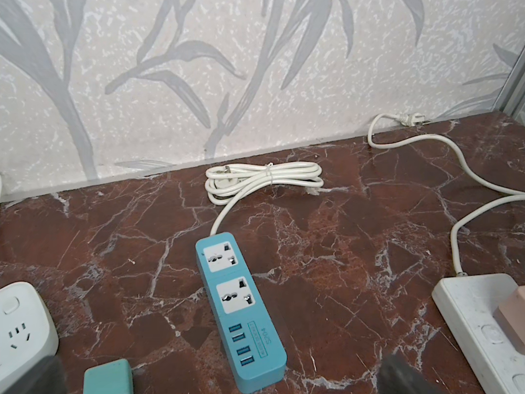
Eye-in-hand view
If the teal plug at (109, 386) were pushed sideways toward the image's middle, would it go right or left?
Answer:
Right
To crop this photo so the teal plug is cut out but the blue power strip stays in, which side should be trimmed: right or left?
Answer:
Left
